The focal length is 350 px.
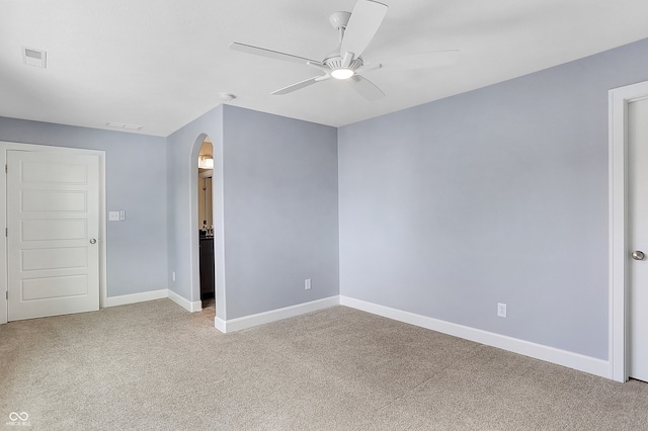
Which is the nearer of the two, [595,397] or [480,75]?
[595,397]

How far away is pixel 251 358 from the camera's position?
2.96m

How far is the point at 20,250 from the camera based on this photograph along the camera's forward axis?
4066 mm

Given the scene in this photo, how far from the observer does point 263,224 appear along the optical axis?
3926 millimetres

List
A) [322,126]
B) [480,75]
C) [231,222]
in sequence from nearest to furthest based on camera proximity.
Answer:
[480,75] → [231,222] → [322,126]

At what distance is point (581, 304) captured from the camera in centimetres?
267

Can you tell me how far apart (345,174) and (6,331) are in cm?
410

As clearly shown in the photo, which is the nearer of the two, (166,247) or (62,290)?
(62,290)

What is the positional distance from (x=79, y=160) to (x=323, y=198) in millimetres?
3094

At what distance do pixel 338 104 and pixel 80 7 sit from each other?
2.32 metres

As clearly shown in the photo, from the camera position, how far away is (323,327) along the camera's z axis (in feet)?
12.2

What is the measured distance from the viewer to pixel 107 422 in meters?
2.08

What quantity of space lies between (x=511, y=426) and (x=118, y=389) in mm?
2553

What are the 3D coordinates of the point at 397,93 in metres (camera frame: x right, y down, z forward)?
(0.70, -1.16, 3.36)

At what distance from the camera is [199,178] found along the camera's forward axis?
6.36 meters

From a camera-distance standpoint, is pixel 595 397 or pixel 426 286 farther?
pixel 426 286

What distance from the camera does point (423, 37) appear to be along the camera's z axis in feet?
7.50

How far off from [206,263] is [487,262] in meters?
3.62

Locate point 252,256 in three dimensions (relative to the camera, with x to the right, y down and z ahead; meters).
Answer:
(-0.78, 0.45, 3.83)

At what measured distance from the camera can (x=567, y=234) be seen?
8.96 feet

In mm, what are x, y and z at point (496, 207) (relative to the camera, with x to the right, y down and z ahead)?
(1540, -68, 3141)

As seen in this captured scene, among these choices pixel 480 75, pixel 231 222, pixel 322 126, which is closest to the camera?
pixel 480 75

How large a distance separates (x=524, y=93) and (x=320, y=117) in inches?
84.2
